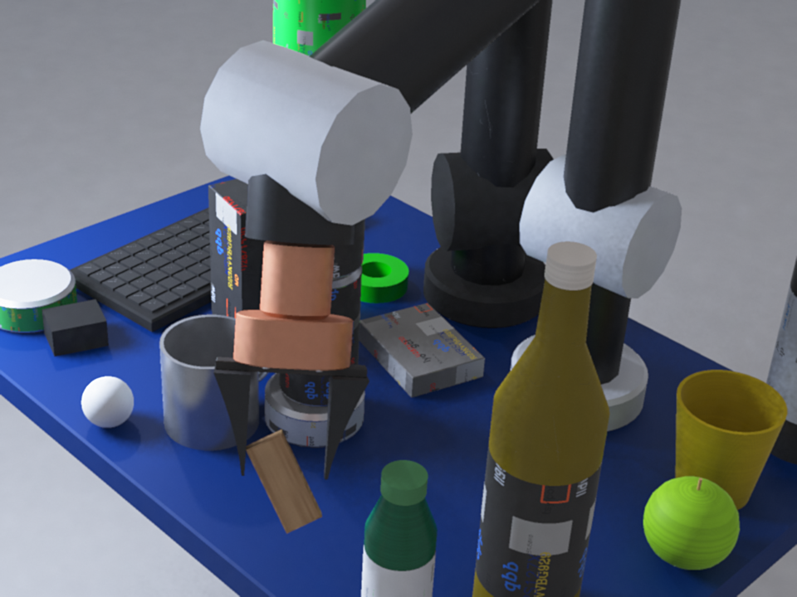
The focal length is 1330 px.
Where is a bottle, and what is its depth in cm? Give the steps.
Pixel: (545, 447)
Endpoints: (491, 415), (607, 428)
Span in pixels = √((607 - 491)² + (428 - 415)²) = 117 px
Real span ≈ 7.4 cm
Depth = focal length × real span / span in pixels = 1330 × 7.4 / 117 = 84.1 cm
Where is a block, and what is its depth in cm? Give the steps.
Pixel: (75, 327)
Endpoints: (45, 333), (106, 321)
Span in pixels = √((106 - 45)² + (333 - 321)²) = 62 px
Real span ≈ 5.5 cm
Depth = focal length × real span / span in pixels = 1330 × 5.5 / 62 = 118.0 cm
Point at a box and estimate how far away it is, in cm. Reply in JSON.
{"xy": [420, 350], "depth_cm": 121.0}
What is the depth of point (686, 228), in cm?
276.2
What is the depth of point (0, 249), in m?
2.552
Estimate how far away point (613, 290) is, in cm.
108.7
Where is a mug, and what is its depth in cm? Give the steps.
Pixel: (198, 386)
Endpoints: (197, 316), (198, 449)
Span in pixels = √((198 - 197)² + (449 - 316)²) = 133 px
Real span ≈ 11.3 cm
Depth = focal length × real span / span in pixels = 1330 × 11.3 / 133 = 113.0 cm
